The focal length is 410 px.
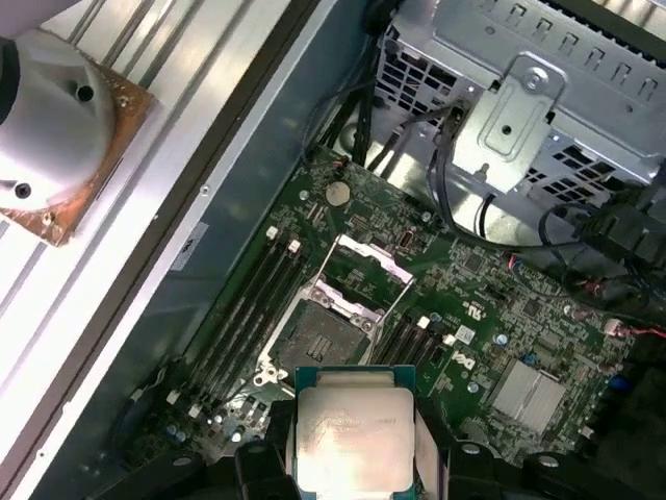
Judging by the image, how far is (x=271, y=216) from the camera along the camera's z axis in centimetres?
33.7

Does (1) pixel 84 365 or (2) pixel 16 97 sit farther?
(2) pixel 16 97

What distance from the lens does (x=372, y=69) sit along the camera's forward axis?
0.331 metres

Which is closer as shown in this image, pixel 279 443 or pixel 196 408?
pixel 279 443

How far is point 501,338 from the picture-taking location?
12.59 inches

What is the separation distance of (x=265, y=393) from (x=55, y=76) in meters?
0.291

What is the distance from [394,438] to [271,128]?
7.04 inches

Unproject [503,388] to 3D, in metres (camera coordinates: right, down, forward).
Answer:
(0.132, 0.102, 0.314)

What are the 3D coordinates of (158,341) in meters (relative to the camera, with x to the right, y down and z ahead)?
(-0.113, 0.057, 0.269)

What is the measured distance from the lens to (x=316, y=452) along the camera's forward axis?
14.9 cm

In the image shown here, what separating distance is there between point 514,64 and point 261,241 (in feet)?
0.714

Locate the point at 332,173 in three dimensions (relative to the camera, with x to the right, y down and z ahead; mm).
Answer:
(1, -66, 340)

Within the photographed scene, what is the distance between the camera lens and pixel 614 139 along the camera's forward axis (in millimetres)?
256

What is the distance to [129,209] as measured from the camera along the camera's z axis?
14.25 inches

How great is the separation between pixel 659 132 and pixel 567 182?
0.214 ft

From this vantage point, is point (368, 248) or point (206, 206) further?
point (368, 248)

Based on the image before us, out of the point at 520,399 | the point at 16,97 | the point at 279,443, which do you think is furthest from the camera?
the point at 520,399

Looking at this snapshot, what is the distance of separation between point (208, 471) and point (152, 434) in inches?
10.29

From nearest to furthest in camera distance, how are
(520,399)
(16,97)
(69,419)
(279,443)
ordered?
1. (279,443)
2. (69,419)
3. (16,97)
4. (520,399)

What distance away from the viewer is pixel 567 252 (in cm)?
32.6

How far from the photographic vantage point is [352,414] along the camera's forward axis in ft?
0.489

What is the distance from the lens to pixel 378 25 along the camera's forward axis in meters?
0.284

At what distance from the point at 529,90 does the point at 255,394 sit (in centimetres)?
29.2
